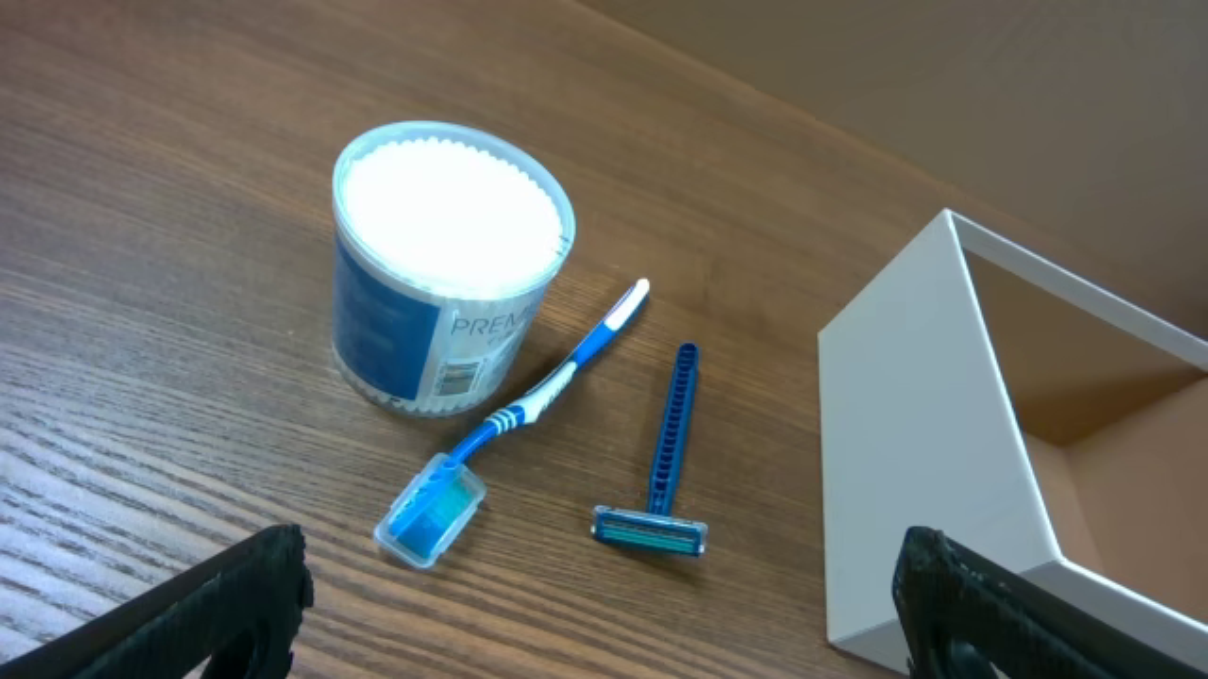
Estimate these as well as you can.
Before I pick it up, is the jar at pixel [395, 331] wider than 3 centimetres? Yep.
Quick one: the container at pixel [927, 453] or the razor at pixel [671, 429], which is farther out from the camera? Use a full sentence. Ranking the razor at pixel [671, 429] and the container at pixel [927, 453] by depth, the farther comes out as the razor.
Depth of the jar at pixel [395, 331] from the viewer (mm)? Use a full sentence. The z-distance from the camera to the jar at pixel [395, 331] is 201 millimetres.
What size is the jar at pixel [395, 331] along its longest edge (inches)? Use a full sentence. The physical length of the jar at pixel [395, 331] comes to roughly 4.3 inches.
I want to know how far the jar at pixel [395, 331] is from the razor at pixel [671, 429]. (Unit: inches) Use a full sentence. The 3D distance between the jar at pixel [395, 331] and the razor at pixel [671, 429] comes to 5.2 inches.
